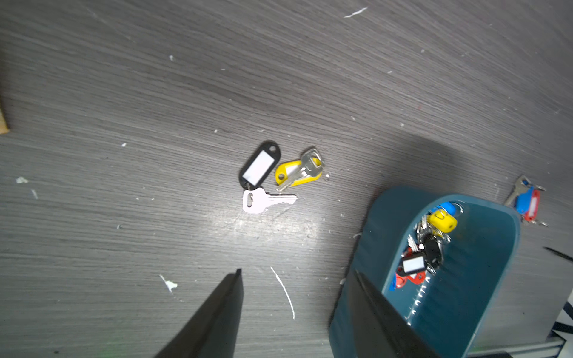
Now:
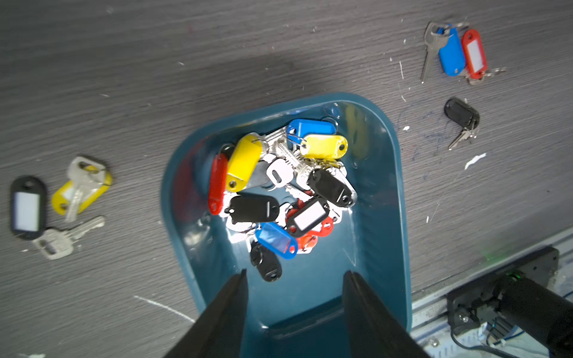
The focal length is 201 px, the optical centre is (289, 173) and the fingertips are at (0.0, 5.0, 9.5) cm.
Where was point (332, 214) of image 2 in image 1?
[427, 270]
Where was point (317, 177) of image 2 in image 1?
[431, 239]
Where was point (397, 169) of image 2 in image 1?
[505, 268]
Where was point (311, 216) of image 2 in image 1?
[414, 264]
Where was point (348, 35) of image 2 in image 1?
[485, 158]
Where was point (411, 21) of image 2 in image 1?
[515, 168]
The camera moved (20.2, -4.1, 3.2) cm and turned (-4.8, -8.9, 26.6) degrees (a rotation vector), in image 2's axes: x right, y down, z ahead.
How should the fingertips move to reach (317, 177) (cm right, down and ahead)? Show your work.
Match in image 1: (431, 239)
Lens distortion: small
Corrected for the turn = (431, 239) rotated by (4.8, 8.9, -26.6) degrees = (495, 143)
Shift in x = 495 - 317 = 178 px
Pixels from centre = 495 - 289 = 206 px
Depth = (focal length * move right - pixels from centre * move ahead) / shift = (201 * 20.2 - 206 * 3.2) / 178 = (4060.2 - 659.2) / 178 = 3401 / 178 = 19.1 cm
Right of the camera = (x - centre x) * depth / focal length = (317 - 289) * 19.1 / 201 = 2.7 cm
Down from the camera = (y - centre y) * depth / focal length = (177 - 173) * 19.1 / 201 = 0.4 cm
From the fingertips = (right, down, depth) - fingertips = (2.7, 0.4, 19.1) - (0.0, 5.0, 9.5) = (2.7, -4.6, 9.6) cm
Between the fingers? no
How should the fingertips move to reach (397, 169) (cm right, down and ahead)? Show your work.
Match in image 1: (505, 268)
Lens distortion: small
Corrected for the turn = (505, 268) rotated by (4.8, 8.9, -26.6) degrees = (604, 132)
Shift in x = 604 - 397 = 207 px
Pixels from centre = 604 - 289 = 315 px
Depth = (focal length * move right - pixels from centre * move ahead) / shift = (201 * 20.2 - 315 * 3.2) / 207 = (4060.2 - 1008) / 207 = 3052.2 / 207 = 14.7 cm
Right of the camera = (x - centre x) * depth / focal length = (397 - 289) * 14.7 / 201 = 7.9 cm
Down from the camera = (y - centre y) * depth / focal length = (169 - 173) * 14.7 / 201 = -0.3 cm
From the fingertips = (right, down, depth) - fingertips = (7.9, -0.3, 14.7) - (0.0, 5.0, 9.5) = (7.9, -5.3, 5.2) cm
Between the fingers? no
